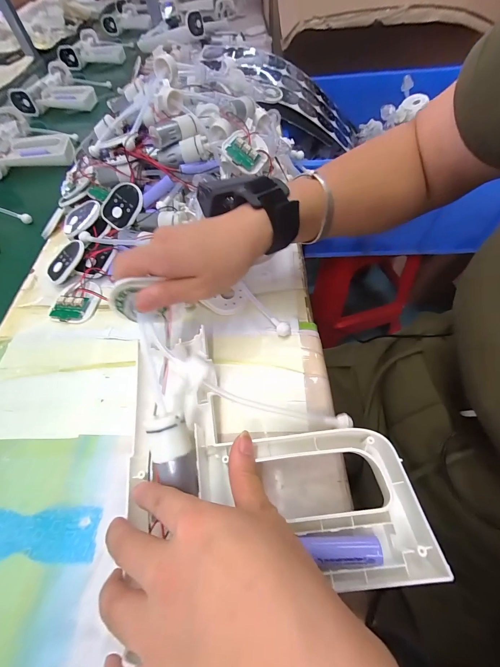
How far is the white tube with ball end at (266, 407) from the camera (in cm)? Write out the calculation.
Edges: (204, 388), (353, 423)
Actual size ≈ 11.8 cm
Size in the image = √((353 - 204)² + (423 - 388)²) = 153 px
Focal length ≈ 290 px
Depth = focal length × actual size / size in the image = 290 × 11.8 / 153 = 22.4 cm
